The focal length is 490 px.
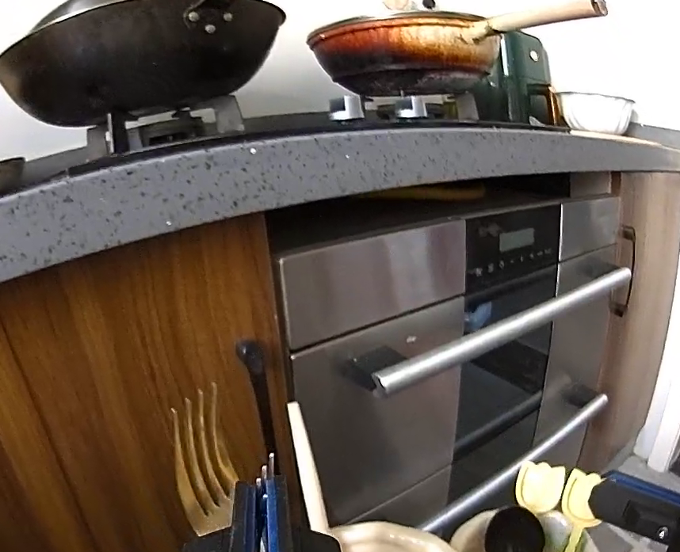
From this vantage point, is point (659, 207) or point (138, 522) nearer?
point (138, 522)

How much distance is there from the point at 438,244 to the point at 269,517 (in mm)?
370

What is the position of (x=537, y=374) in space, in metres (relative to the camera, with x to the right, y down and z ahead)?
(0.271, 0.121, 0.615)

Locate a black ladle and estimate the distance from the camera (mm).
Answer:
(513, 535), 196 mm

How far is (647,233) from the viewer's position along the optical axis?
780 millimetres

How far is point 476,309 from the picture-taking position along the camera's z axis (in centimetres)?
49.6

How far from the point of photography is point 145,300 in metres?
0.293

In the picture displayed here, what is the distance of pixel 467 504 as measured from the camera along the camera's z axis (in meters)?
0.504

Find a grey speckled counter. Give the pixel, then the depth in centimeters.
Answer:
(183,185), 26.6 centimeters

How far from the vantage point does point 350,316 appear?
15.61 inches

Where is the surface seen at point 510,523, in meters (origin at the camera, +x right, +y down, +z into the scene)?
(0.085, 0.111, 0.199)

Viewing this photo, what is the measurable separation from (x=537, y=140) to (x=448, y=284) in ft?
0.592

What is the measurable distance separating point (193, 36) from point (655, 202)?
2.697ft

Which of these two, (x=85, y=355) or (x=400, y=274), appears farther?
(x=400, y=274)

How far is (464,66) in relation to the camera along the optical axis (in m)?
0.680

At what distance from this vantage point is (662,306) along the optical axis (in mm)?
938

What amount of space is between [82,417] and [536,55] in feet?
3.900

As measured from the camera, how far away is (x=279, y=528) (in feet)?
0.298

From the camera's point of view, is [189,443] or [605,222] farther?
[605,222]
